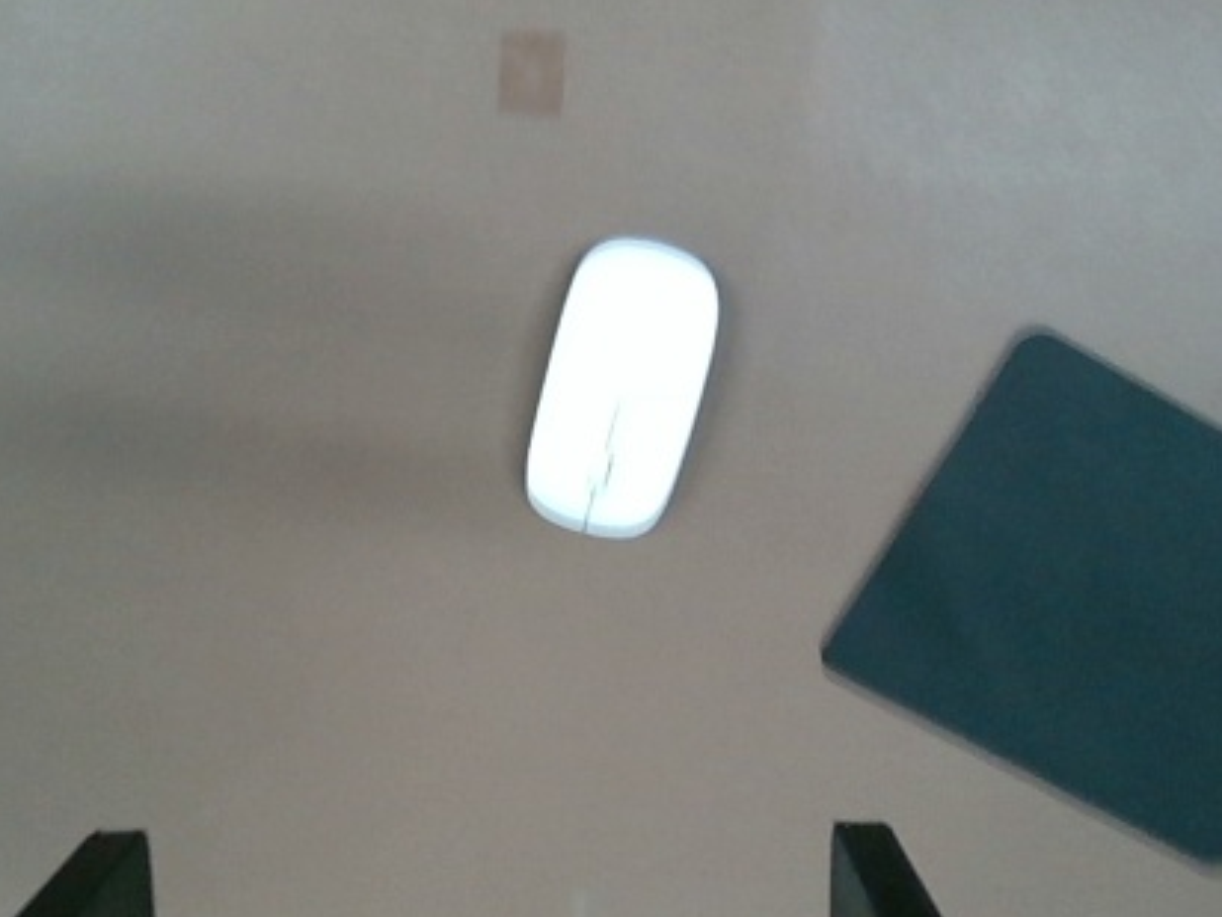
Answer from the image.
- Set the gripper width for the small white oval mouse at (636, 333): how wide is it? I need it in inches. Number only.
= 2.3
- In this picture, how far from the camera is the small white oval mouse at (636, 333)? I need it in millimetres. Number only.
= 433
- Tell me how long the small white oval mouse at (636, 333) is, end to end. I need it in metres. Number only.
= 0.116
